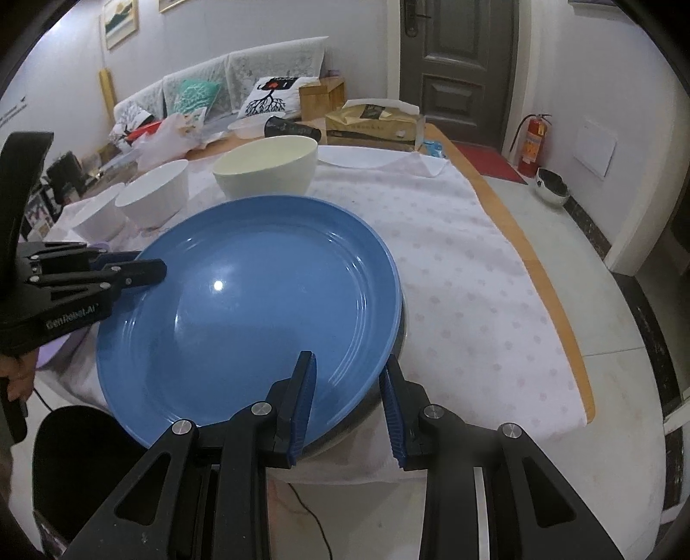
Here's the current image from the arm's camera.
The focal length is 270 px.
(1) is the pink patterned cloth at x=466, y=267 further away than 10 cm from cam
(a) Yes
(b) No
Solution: (a)
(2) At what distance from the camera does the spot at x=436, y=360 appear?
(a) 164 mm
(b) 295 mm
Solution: (a)
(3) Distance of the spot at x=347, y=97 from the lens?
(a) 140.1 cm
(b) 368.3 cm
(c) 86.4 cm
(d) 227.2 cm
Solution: (a)
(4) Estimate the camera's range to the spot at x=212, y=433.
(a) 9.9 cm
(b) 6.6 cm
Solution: (b)
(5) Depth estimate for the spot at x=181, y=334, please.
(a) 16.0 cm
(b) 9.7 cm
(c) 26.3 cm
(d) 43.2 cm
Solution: (a)
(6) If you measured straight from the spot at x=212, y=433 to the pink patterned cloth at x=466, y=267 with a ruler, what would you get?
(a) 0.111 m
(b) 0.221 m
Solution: (b)
